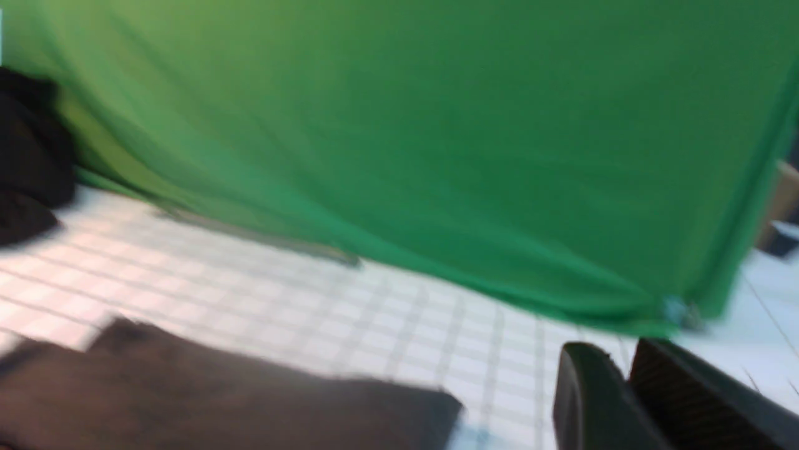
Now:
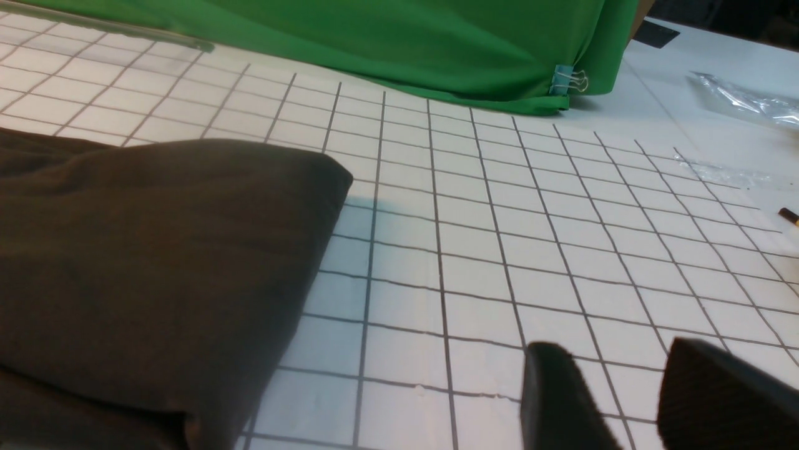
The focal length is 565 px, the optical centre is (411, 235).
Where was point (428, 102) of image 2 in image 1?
[539, 320]
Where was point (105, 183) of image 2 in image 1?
[273, 412]
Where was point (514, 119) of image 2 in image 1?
[622, 342]
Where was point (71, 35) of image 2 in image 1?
[255, 252]
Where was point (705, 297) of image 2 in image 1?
out of view
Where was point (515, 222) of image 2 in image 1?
out of view
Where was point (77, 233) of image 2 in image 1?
out of view
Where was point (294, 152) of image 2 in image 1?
[417, 390]
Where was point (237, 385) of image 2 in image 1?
out of view
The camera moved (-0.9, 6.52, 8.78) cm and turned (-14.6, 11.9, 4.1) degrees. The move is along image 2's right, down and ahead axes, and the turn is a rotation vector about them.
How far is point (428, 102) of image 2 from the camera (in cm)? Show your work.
In image 1: (539, 320)
Lens distortion: small
Corrected for the turn = (539, 320) rotated by (14.6, -11.9, -4.1) degrees = (419, 170)
Parallax in y = 170 - 102 = 68 px
Pixels from centre = 170 - 235 = -65 px
Depth = (focal length * move down - pixels from centre * move ahead) / parallax = (565 * 6.52 - (-65) * 8.78) / 68 = (3683.8 - (-570.7)) / 68 = 4254.5 / 68 = 62.6 cm
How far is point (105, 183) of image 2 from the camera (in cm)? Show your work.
In image 1: (273, 412)
Lens distortion: small
Corrected for the turn = (273, 412) rotated by (14.6, -11.9, -4.1) degrees = (159, 283)
Parallax in y = 283 - 183 = 100 px
Pixels from centre = 283 - 235 = 48 px
Depth = (focal length * move down - pixels from centre * move ahead) / parallax = (565 * 6.52 - 48 * 8.78) / 100 = (3683.8 - 421.44) / 100 = 3262.36 / 100 = 32.6 cm
